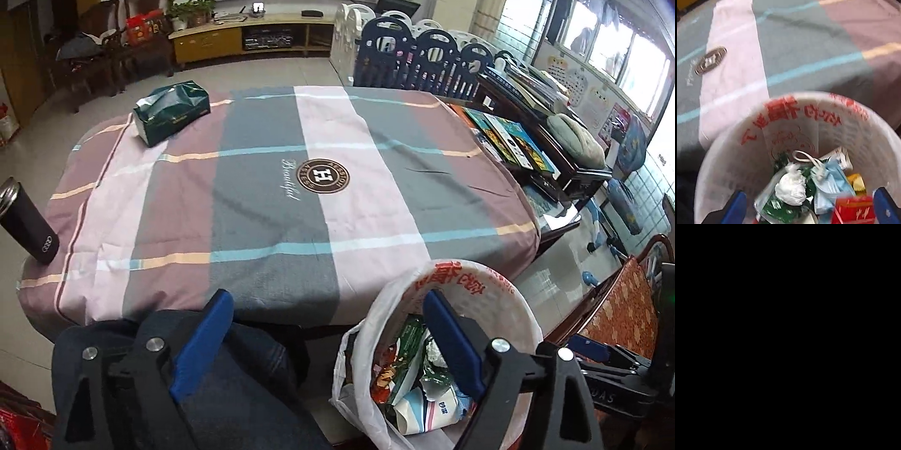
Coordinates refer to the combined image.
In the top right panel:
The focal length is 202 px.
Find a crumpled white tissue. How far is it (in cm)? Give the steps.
Location: (792, 188)
Opposite edges: (783, 202), (802, 175)
Span in pixels = sqrt((802 - 783)^2 + (202 - 175)^2) = 33 px
Real span ≈ 4.5 cm
Depth = focal length * real span / span in pixels = 202 * 4.5 / 33 = 27.5 cm
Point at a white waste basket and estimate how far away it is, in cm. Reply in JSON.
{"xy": [802, 110], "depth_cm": 27.8}
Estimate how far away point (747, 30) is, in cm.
38.1
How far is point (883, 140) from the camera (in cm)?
22.7
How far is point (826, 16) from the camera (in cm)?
34.5
